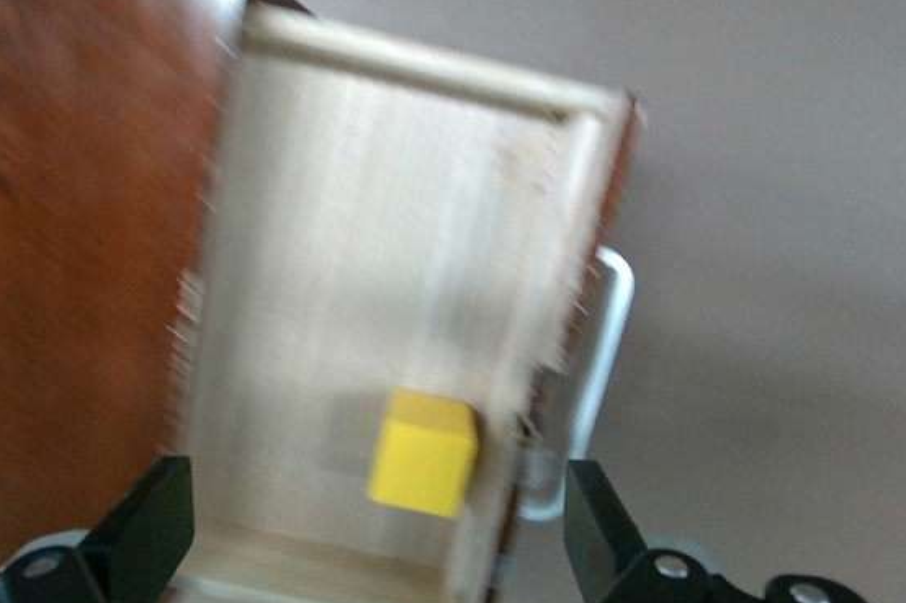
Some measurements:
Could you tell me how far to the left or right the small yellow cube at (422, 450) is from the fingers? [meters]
Right: 0.013 m.
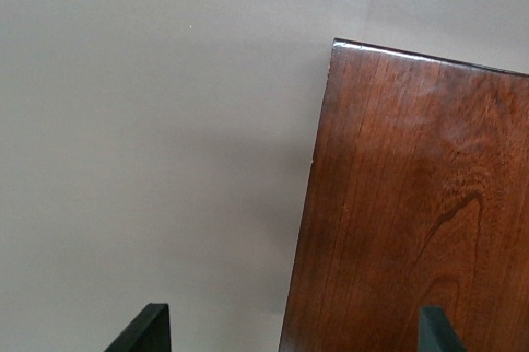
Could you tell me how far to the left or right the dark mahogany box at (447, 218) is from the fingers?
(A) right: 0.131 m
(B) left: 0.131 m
A
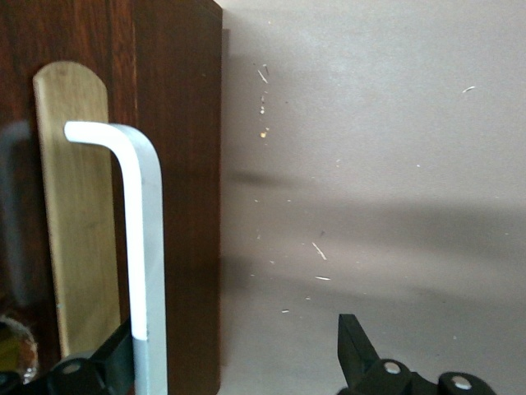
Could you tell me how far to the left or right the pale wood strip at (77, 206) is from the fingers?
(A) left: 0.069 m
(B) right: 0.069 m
A
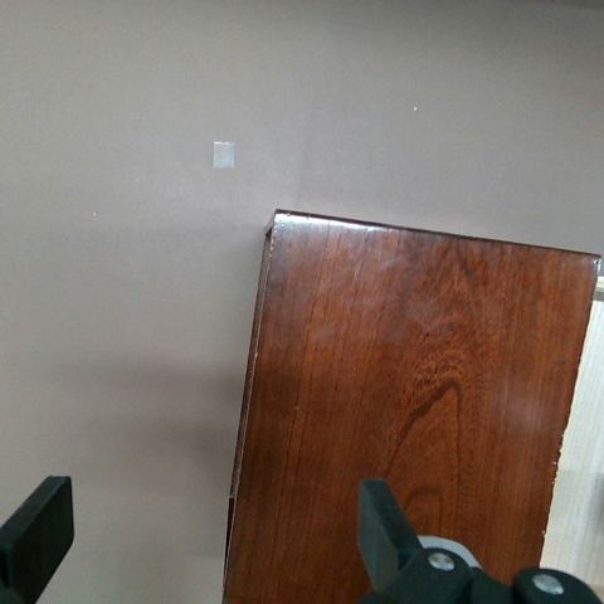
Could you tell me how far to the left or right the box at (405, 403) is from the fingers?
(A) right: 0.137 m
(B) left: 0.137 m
A
